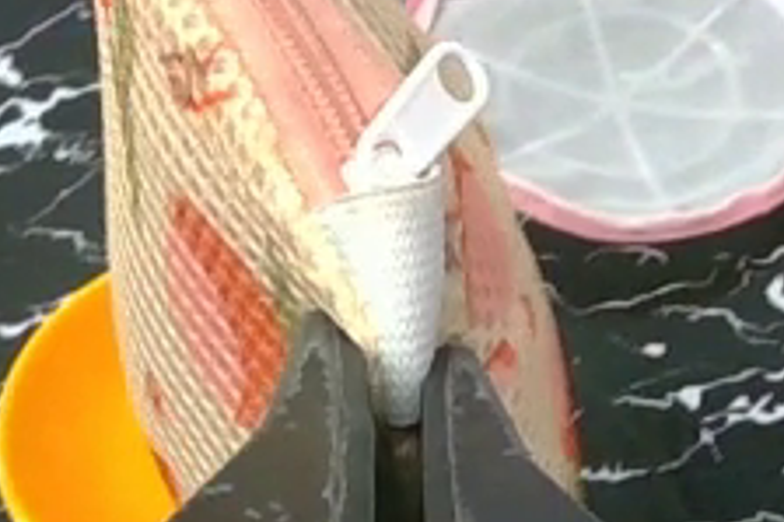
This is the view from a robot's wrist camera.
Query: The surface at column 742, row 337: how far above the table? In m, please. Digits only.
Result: 0.000
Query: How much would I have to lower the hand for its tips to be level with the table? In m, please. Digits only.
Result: 0.267
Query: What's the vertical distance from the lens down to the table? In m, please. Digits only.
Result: 0.394
